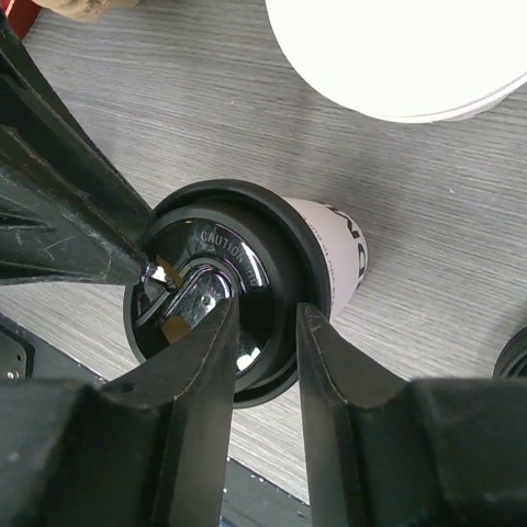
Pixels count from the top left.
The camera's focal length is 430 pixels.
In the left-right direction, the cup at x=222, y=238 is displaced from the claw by 0.6 in left.
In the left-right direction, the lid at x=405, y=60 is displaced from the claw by 1.4 in right.
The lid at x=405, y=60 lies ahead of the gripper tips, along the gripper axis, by 1.1 in.
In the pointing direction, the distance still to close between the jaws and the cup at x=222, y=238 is 0.8 in.
